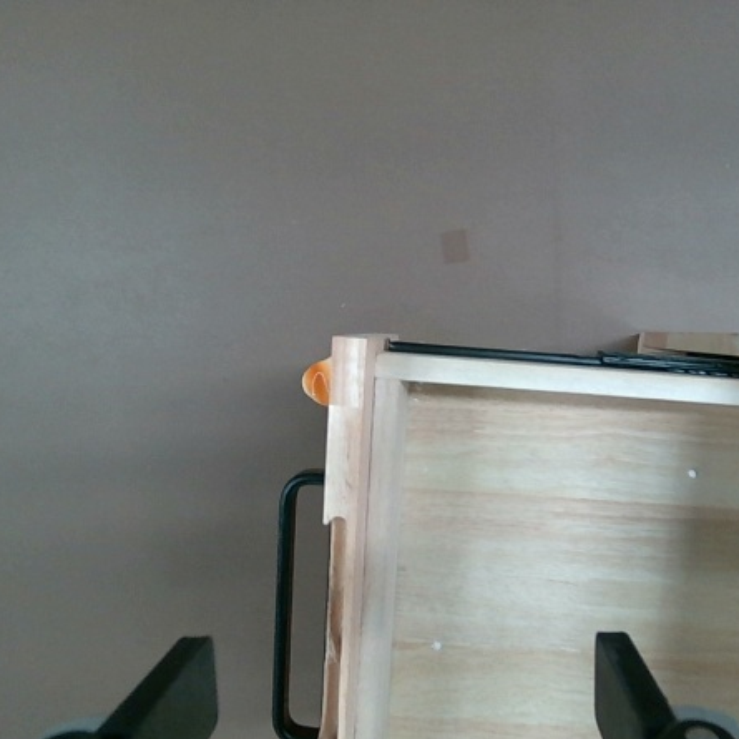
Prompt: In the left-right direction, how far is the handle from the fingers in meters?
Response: 0.075 to the left

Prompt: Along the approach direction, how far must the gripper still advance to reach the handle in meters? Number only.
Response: 0.187

